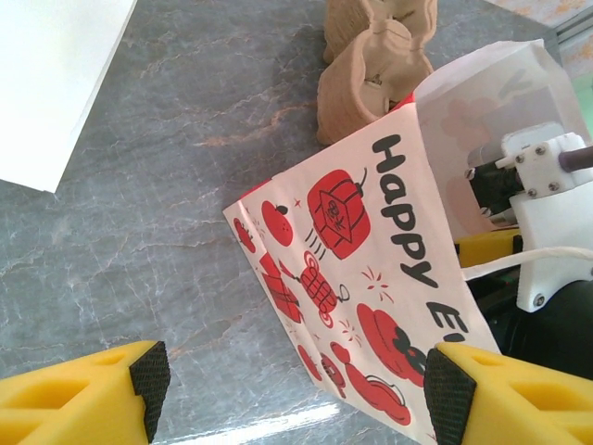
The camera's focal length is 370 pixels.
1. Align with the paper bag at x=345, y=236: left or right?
right
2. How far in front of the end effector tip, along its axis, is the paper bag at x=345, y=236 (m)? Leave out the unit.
0.106
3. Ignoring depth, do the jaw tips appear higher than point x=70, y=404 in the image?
yes
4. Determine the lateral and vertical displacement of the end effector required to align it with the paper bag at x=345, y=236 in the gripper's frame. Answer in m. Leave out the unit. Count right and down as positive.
(0.026, 0.020)
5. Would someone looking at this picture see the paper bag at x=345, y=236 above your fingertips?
yes
